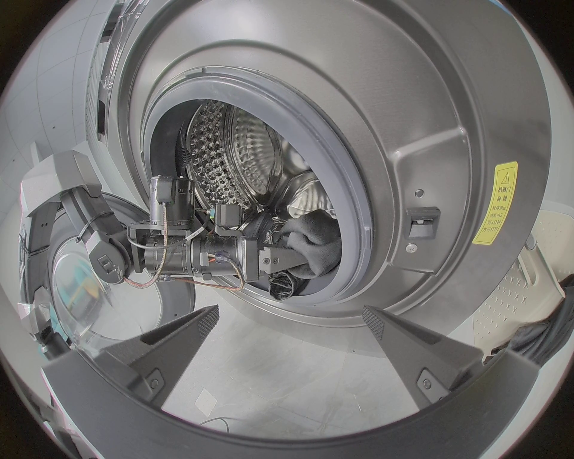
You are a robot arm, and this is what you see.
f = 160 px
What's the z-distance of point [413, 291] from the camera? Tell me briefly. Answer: Its depth is about 114 mm.
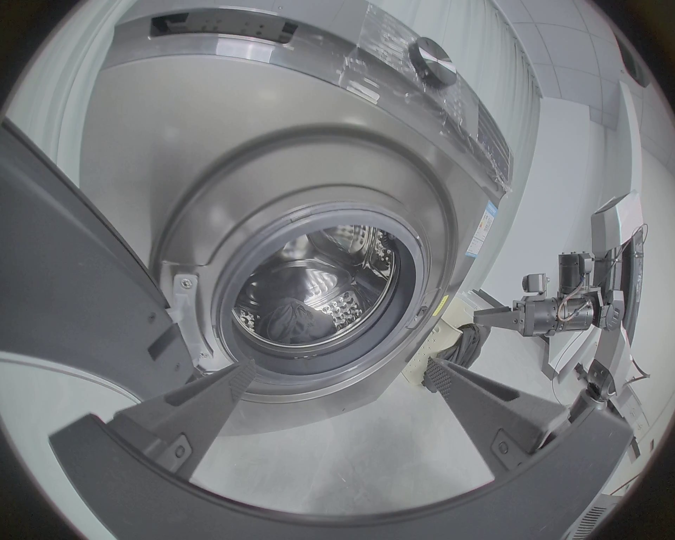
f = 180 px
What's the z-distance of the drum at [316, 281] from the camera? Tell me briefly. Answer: Its depth is about 577 mm.
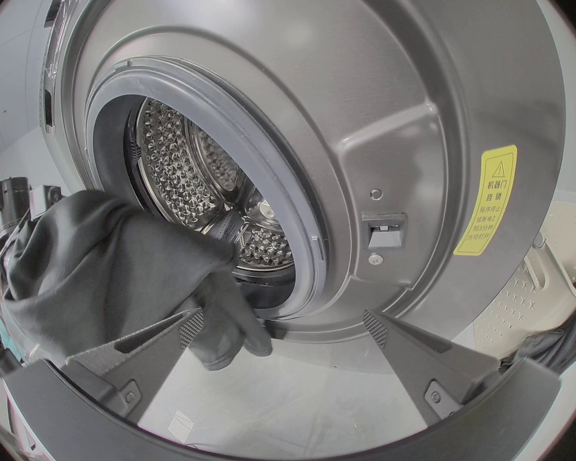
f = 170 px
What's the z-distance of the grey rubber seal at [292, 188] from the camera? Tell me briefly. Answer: Its depth is about 81 mm.
